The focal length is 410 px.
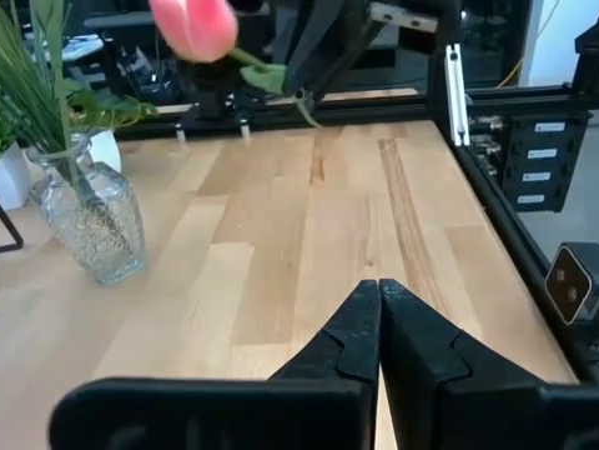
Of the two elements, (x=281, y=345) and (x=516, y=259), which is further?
(x=516, y=259)

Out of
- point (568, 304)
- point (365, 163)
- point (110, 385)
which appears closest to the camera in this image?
point (110, 385)

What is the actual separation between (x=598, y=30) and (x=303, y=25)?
1.798ft

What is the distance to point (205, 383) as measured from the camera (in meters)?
0.036

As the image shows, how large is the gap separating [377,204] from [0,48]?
0.343 m

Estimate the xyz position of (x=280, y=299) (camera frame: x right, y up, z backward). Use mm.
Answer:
(-15, -62, -339)

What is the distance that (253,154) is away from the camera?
23.59 inches

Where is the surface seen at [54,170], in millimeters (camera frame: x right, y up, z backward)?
(-189, 42, -325)

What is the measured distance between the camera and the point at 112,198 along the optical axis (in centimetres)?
34.5

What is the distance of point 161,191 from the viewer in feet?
1.737

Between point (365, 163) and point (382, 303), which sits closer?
point (382, 303)

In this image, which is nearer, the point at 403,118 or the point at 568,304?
the point at 568,304

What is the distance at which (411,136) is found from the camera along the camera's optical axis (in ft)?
1.949

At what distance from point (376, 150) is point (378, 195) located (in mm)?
127

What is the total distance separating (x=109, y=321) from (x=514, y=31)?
12.173 feet

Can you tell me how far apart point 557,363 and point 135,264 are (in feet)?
1.167

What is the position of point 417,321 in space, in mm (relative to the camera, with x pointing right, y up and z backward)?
(23, -19, -77)

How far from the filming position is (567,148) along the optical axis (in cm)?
62.7

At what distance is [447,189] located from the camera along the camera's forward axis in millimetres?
458

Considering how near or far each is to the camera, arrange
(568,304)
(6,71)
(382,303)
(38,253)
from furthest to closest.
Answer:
(38,253), (6,71), (568,304), (382,303)

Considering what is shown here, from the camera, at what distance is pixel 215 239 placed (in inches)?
16.71

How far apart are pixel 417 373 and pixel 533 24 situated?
3562 millimetres

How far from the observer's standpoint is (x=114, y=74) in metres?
2.157
